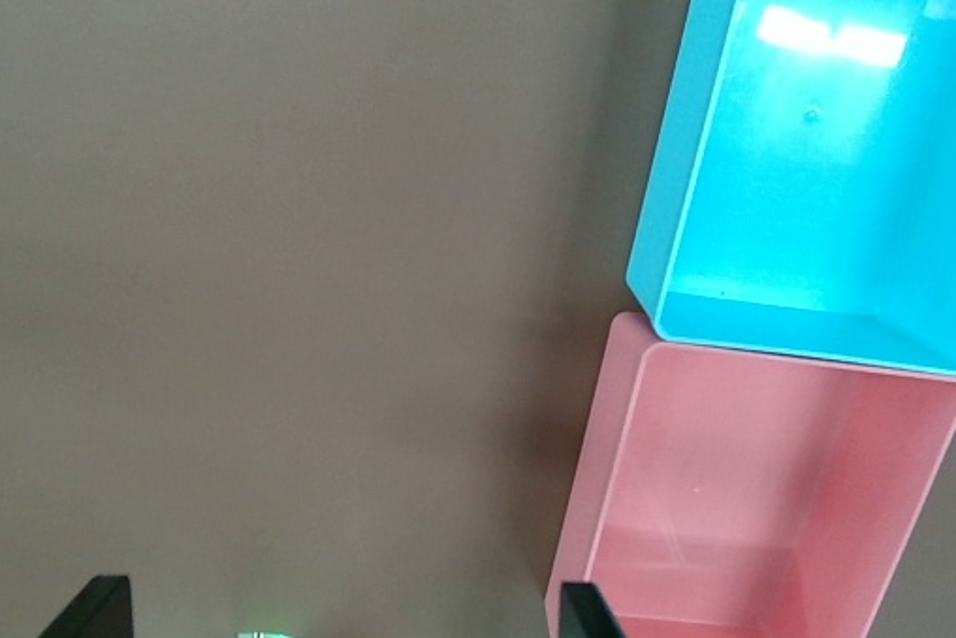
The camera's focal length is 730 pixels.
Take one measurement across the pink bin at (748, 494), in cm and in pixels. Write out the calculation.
True size ≈ 25.1 cm
Edges: (576, 479), (898, 557)
Size in pixels = √((898 - 576)² + (557 - 479)²) = 331 px
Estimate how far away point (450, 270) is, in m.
0.583
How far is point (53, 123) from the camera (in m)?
0.541
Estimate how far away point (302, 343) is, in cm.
60.2
